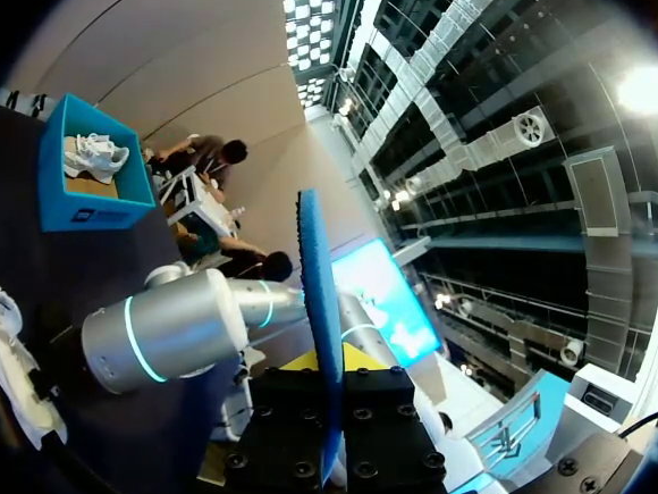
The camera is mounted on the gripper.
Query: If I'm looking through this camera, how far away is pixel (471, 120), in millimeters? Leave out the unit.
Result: 4025
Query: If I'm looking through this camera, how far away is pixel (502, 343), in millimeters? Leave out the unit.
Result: 5796
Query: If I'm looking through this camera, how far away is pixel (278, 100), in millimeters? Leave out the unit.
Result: 2076
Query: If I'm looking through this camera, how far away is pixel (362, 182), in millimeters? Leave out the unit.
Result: 8360
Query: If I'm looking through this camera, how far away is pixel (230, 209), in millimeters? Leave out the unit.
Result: 2168
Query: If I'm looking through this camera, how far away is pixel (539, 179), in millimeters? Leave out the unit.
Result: 3282
